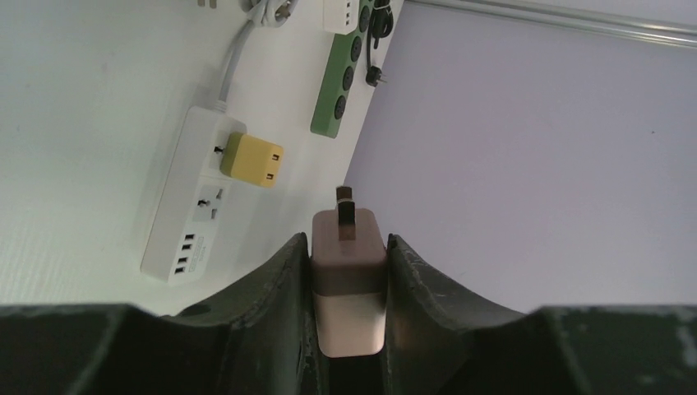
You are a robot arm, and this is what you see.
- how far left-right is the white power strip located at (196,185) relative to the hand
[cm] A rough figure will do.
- Left 13 cm.
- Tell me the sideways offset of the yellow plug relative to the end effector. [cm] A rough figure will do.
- Left 8 cm.
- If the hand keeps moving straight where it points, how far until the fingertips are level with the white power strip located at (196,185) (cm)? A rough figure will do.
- About 12 cm.
